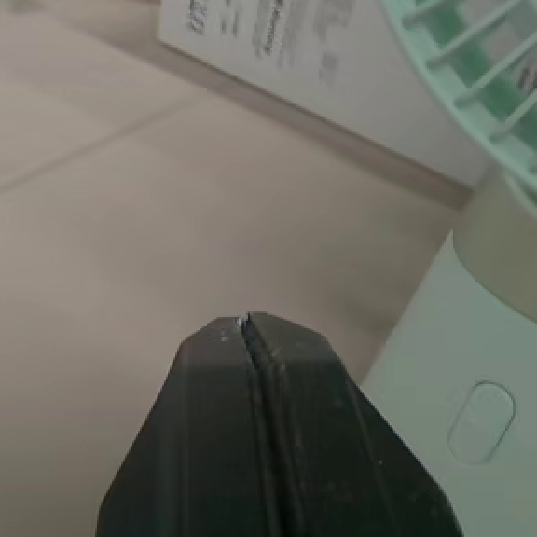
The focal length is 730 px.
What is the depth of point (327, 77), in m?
0.400
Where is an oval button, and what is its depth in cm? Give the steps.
Pixel: (481, 422)
Opposite edges: (458, 413), (503, 435)
Size in pixels = √((503 - 458)² + (435 - 413)²) = 50 px
Actual size ≈ 1.1 cm
Distance from the camera = focal length · actual size / size in pixels = 730 · 1.1 / 50 = 16.1 cm
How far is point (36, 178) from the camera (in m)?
0.309
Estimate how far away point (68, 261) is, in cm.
26.8
